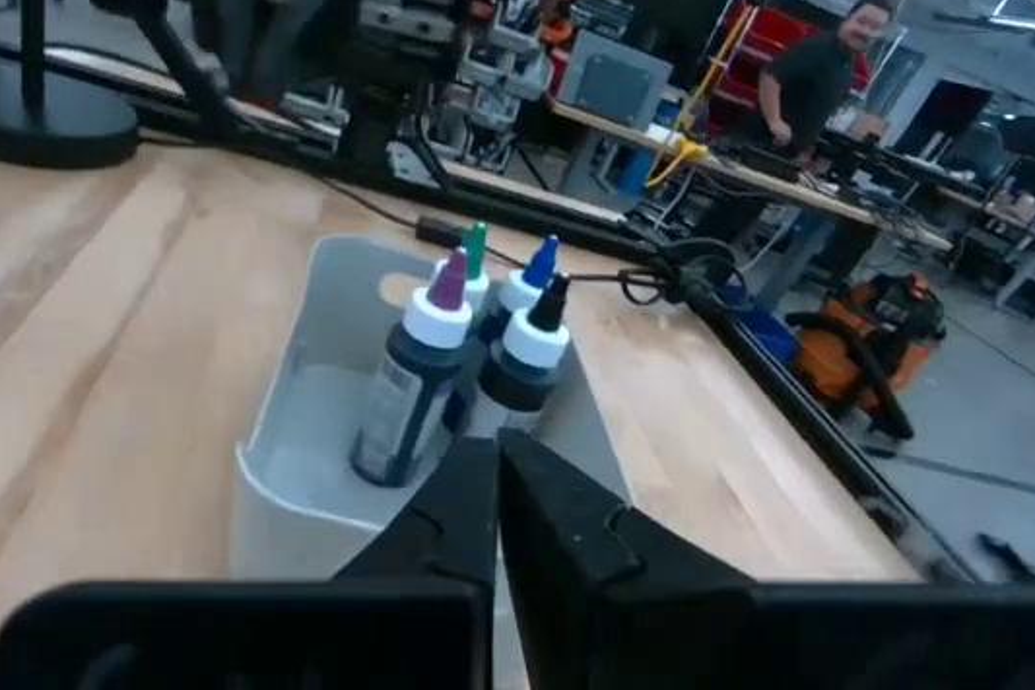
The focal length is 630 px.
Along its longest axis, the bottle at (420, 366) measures 117 mm.
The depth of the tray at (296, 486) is 286 mm.
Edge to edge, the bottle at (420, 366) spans 31 mm.
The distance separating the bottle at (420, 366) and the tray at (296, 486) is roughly 82 mm.
